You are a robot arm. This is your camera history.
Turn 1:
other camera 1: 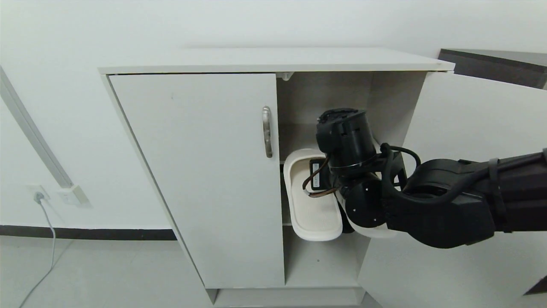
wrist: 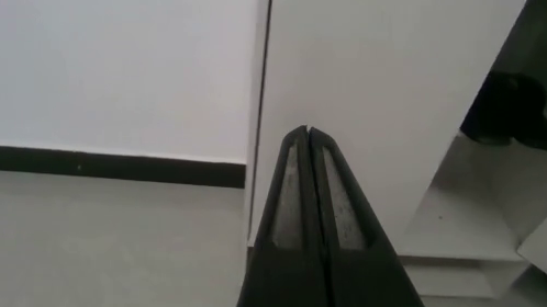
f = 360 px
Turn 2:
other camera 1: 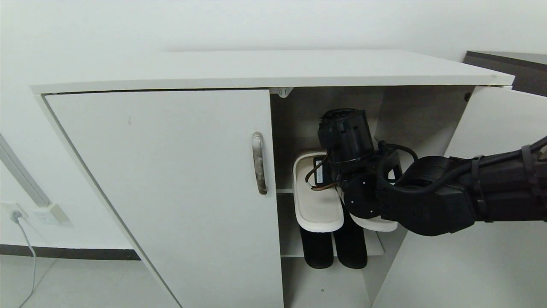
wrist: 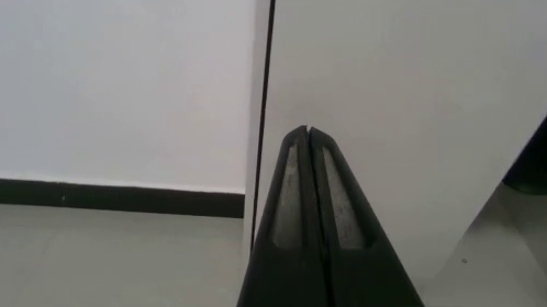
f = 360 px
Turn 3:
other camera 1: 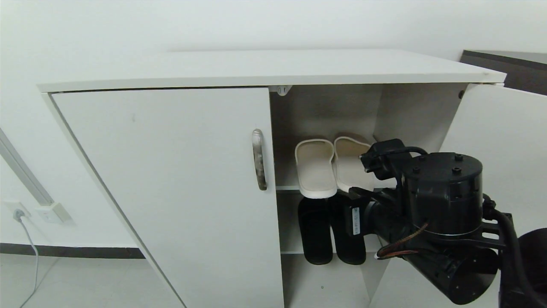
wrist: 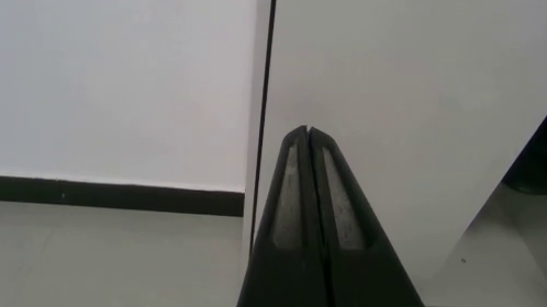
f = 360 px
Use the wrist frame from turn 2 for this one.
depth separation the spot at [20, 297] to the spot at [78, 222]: 95 millimeters
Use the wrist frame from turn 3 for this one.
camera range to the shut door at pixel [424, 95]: 233 millimeters
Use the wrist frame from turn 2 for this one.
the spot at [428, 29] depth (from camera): 204 millimeters
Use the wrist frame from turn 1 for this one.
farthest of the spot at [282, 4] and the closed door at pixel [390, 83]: the closed door at pixel [390, 83]
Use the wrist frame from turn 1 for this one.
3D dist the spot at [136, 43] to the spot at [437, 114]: 431 millimeters
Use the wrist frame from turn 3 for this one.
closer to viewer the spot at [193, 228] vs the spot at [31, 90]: the spot at [31, 90]
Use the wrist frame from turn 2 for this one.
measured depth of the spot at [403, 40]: 207 millimeters
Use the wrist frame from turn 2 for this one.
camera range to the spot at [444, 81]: 227 millimeters
